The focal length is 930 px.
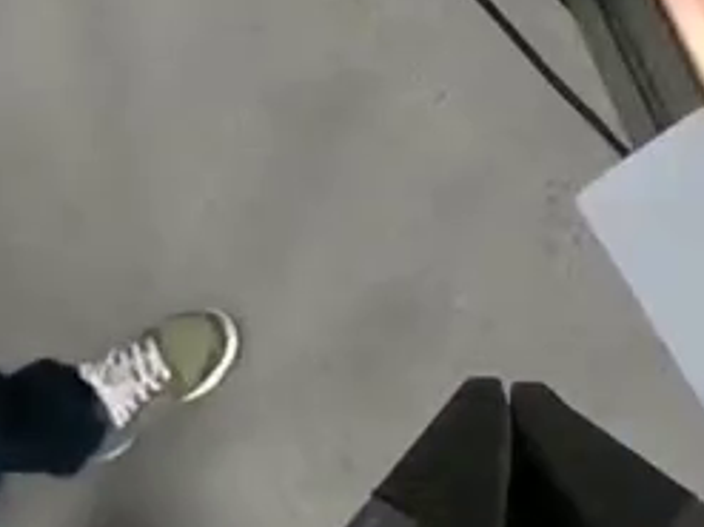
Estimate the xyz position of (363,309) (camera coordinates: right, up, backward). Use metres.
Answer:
(0.016, -0.054, -1.096)

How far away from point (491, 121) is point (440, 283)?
0.645ft

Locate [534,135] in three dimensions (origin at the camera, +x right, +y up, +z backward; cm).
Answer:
(20.8, 14.5, -103.0)

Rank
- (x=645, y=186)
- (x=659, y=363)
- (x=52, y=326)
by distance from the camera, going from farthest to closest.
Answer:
(x=52, y=326) > (x=659, y=363) > (x=645, y=186)

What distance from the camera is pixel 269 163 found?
3.875 ft

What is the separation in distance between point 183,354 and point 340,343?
0.213m

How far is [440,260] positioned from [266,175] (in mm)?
265

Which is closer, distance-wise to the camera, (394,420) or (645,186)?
(645,186)

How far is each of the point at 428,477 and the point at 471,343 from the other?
963mm

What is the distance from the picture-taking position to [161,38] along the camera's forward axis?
4.222 feet

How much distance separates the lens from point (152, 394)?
3.876ft

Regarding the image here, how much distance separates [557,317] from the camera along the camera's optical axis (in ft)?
3.247

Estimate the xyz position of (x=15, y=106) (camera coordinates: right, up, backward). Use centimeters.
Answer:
(-49.6, 23.3, -140.3)

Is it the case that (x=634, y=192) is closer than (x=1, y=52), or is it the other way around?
(x=634, y=192)

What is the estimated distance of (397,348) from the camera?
1068mm

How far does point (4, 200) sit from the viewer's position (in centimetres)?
138.9

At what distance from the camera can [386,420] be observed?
1064 millimetres

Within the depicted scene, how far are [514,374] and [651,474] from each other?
94.4 centimetres

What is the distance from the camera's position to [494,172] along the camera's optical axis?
1.044m

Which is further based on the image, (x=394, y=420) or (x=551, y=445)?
(x=394, y=420)

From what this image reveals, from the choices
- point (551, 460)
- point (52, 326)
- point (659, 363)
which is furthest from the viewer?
point (52, 326)

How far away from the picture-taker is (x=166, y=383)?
118.0 cm
